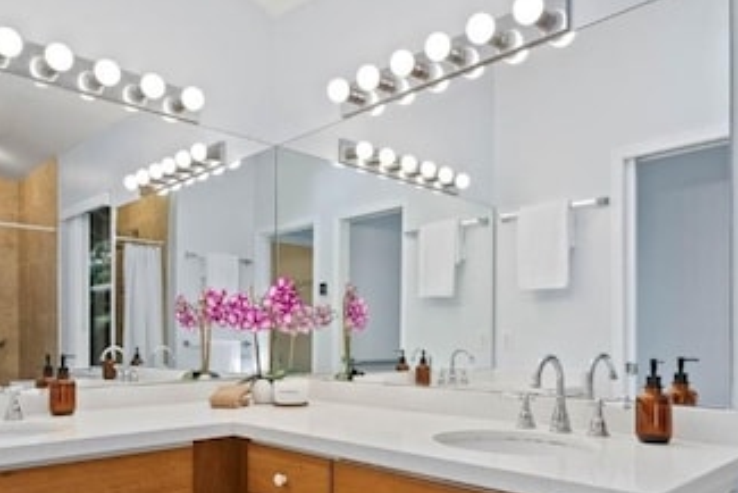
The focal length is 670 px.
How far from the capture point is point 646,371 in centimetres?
178

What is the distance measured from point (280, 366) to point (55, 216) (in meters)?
1.04

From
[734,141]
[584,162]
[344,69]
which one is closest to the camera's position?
[734,141]

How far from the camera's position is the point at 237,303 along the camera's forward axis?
2747 mm

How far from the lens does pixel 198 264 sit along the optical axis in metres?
2.76

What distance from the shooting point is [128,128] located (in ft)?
8.56

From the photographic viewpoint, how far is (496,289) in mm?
2162

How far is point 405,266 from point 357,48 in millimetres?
980

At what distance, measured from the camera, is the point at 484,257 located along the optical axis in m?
2.21

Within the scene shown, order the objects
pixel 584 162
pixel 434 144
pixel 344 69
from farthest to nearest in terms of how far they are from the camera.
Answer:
pixel 344 69
pixel 434 144
pixel 584 162

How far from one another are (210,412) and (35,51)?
137cm

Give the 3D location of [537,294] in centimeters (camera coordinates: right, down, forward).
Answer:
(51, 15, 205)

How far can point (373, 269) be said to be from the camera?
8.46ft

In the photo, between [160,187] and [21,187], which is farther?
[160,187]

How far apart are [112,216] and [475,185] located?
1338 millimetres

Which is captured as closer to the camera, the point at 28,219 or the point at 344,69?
the point at 28,219

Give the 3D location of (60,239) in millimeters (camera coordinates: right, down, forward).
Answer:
(-1080, -17, 2349)

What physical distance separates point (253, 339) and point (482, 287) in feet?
3.55

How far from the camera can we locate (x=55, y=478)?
1.63 meters

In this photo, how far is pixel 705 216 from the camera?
1.72 meters

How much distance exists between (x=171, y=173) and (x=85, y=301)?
63 centimetres

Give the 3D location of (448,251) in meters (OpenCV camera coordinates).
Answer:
(0.27, 0.02, 2.31)

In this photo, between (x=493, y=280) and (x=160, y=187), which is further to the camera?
(x=160, y=187)
